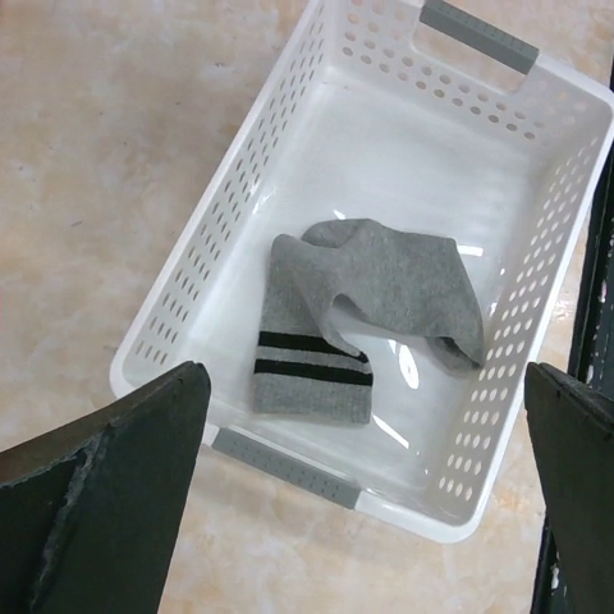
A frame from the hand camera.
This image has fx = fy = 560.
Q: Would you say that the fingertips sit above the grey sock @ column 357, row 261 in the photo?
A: No.
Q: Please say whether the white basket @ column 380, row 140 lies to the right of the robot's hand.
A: Yes.
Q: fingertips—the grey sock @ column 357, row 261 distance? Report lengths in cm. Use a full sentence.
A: The straight-line distance between the gripper tips and the grey sock is 24.1 cm.
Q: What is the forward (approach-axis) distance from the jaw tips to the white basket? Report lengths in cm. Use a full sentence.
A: The approach-axis offset between the TCP and the white basket is 28.4 cm.
